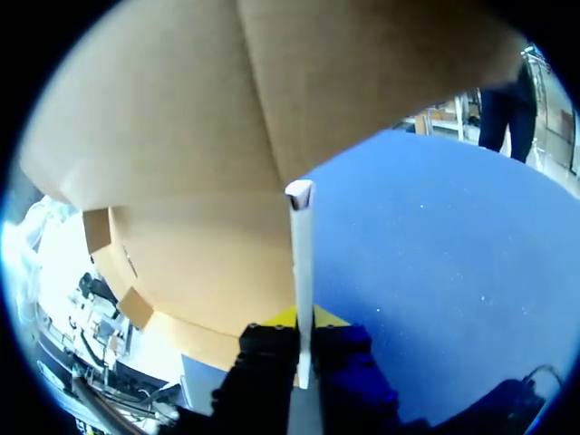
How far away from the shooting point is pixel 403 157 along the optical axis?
33.0 centimetres

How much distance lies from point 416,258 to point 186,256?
218 mm

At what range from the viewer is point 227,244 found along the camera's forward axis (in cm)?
10.3

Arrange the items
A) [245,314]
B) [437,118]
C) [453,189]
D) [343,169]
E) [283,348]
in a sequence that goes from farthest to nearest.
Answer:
1. [437,118]
2. [343,169]
3. [453,189]
4. [245,314]
5. [283,348]

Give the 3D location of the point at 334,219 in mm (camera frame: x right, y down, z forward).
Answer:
(48, -20, 287)

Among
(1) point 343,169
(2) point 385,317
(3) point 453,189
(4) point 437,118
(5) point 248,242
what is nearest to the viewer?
(5) point 248,242

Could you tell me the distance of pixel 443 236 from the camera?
182mm

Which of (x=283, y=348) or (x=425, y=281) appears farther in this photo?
(x=425, y=281)

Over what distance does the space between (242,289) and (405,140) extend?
1.532ft

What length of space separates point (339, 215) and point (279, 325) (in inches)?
9.08

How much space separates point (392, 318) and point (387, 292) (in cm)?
3.0

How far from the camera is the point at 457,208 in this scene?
0.635 feet

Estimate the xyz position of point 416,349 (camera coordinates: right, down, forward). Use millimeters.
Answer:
(99, 102, 121)

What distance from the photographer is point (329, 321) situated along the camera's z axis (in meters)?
0.086

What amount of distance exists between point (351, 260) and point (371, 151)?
30.5 centimetres

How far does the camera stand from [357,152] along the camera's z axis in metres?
0.424

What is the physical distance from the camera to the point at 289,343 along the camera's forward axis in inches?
2.64

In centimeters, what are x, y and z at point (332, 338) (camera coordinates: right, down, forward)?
(1.2, 4.4, 7.0)

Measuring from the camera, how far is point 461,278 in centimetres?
13.9

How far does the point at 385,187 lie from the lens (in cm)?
29.0

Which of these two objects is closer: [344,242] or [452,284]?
[452,284]

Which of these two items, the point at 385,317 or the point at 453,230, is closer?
the point at 385,317

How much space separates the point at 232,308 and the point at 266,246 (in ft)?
0.230
